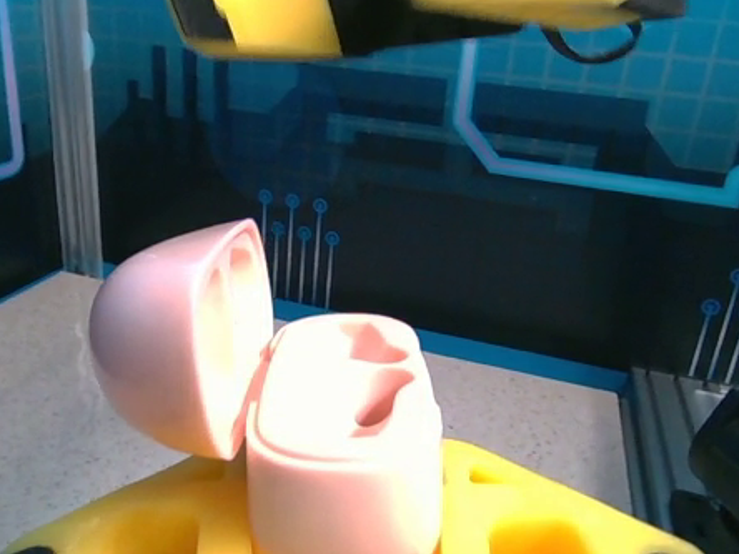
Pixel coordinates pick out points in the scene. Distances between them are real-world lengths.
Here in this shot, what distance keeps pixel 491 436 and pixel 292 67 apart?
0.453 meters

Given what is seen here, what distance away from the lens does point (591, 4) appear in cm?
11.4

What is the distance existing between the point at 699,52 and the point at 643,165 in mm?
118

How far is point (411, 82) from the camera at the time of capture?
70.1 cm

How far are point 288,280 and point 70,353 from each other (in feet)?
0.913

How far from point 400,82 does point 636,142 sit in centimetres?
25.3

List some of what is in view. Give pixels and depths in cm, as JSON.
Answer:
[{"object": "pale pink charging case", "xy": [340, 496], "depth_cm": 5.8}]

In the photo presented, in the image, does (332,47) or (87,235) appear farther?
(87,235)

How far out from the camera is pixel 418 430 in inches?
2.49

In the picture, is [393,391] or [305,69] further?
[305,69]

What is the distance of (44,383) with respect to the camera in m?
0.618

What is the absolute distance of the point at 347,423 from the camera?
2.54 inches

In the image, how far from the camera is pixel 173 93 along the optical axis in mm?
785

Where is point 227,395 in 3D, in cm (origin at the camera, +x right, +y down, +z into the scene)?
(-1.5, 1.2, 6.7)

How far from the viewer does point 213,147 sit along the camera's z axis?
797 millimetres

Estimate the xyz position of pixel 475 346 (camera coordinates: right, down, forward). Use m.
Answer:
(0.124, 0.082, 0.778)

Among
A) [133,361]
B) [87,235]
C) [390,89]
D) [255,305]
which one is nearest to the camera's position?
[133,361]

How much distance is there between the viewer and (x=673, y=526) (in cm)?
52.0
